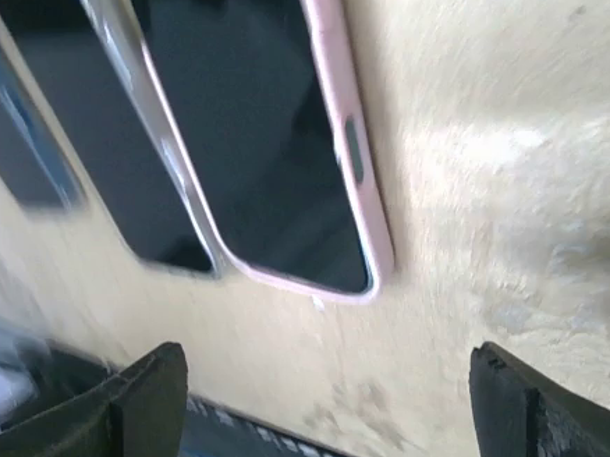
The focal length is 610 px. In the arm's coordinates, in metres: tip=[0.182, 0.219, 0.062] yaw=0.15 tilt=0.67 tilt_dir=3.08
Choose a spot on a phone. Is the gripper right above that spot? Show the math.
Phone: pixel (240, 17)
Spot straight below the gripper: (440, 246)
Gap right in the image: about -0.062 m
Gap up in the image: about 0.056 m
Image right, in the arm's axes = (cos(yaw), sin(yaw)) = (cos(0.15), sin(0.15)) = (0.989, 0.149)
Image up, in the arm's axes = (-sin(yaw), cos(yaw)) = (-0.149, 0.989)
Move = gap right * image right + gap up * image up = -0.062 * (0.989, 0.149) + 0.056 * (-0.149, 0.989) = (-0.070, 0.046) m
Goal = tip + move = (0.182, 0.219) + (-0.070, 0.046) = (0.112, 0.265) m
Length of the move = sqrt((-0.070)^2 + 0.046^2) = 0.084 m
Lined up (within 0.02 m)? 0.084 >= 0.02, so no
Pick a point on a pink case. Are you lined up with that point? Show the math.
Pink case: pixel (366, 202)
Spot straight below the gripper: (440, 246)
Gap right in the image: about -0.022 m
Gap up in the image: about 0.011 m
Image right, in the arm's axes = (cos(yaw), sin(yaw)) = (cos(0.15), sin(0.15)) = (0.989, 0.149)
Image up, in the arm's axes = (-sin(yaw), cos(yaw)) = (-0.149, 0.989)
Move = gap right * image right + gap up * image up = -0.022 * (0.989, 0.149) + 0.011 * (-0.149, 0.989) = (-0.023, 0.008) m
Goal = tip + move = (0.182, 0.219) + (-0.023, 0.008) = (0.159, 0.227) m
Length of the move = sqrt((-0.023)^2 + 0.008^2) = 0.024 m
Lined up (within 0.02 m)? 0.024 >= 0.02, so no
